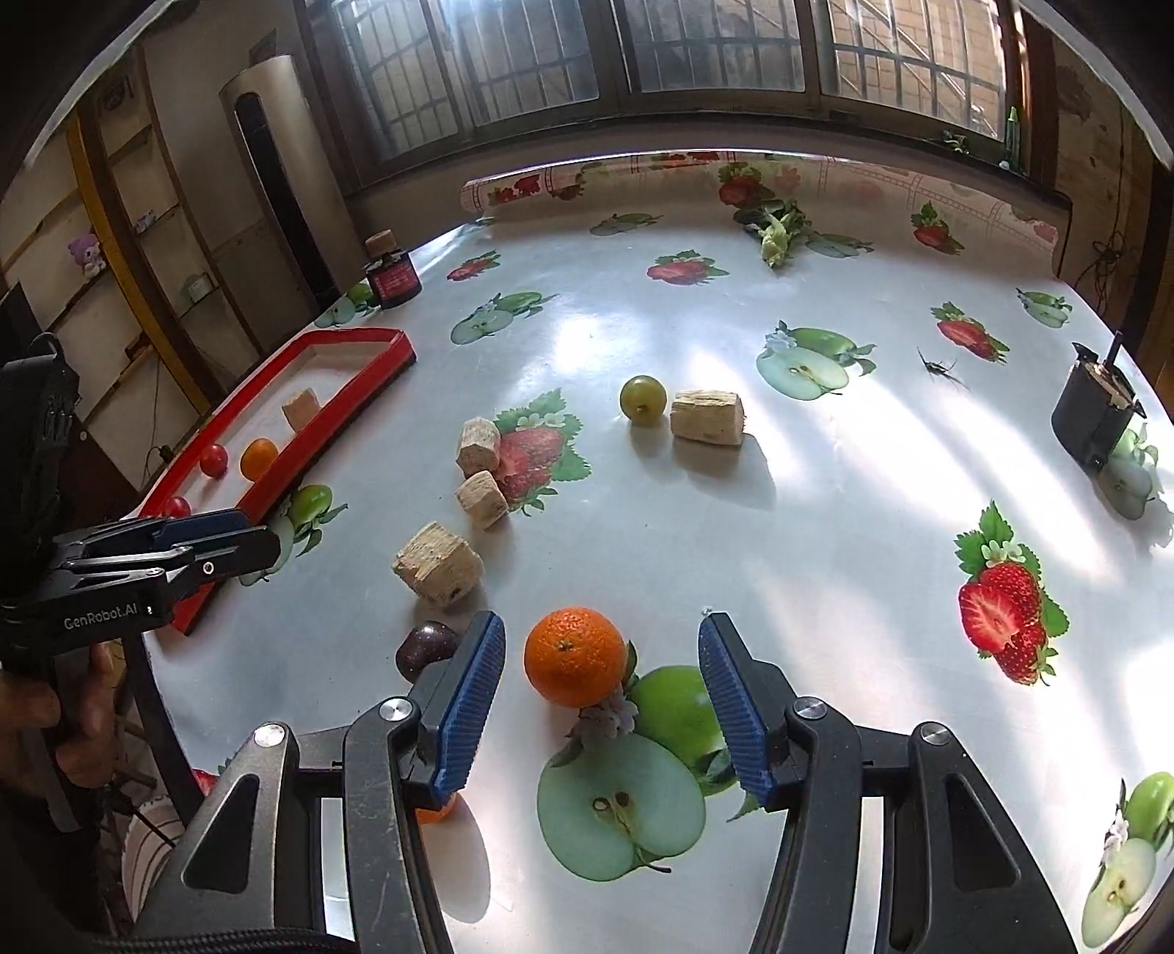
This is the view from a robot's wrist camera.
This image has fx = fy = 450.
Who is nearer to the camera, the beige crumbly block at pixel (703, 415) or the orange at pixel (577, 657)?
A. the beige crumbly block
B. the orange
B

